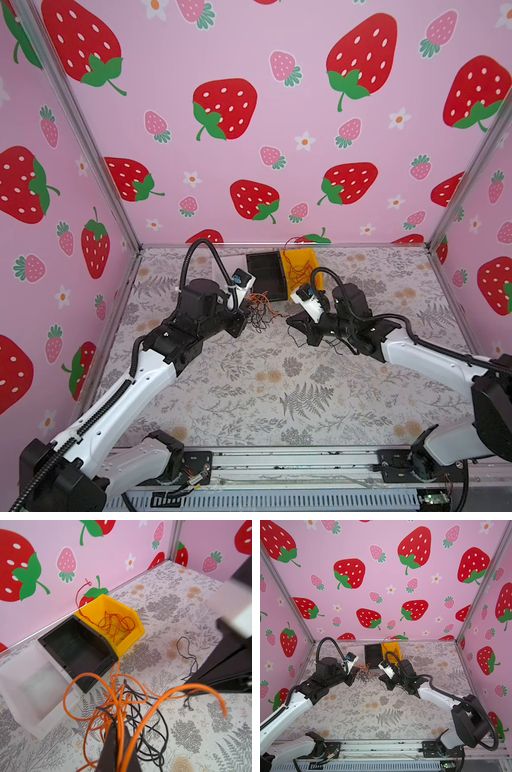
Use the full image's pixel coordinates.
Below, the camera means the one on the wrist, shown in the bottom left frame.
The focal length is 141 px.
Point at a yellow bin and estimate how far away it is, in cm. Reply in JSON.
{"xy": [128, 646], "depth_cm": 39.8}
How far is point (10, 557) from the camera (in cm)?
36.8
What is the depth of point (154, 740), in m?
0.301
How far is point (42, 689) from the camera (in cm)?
37.9
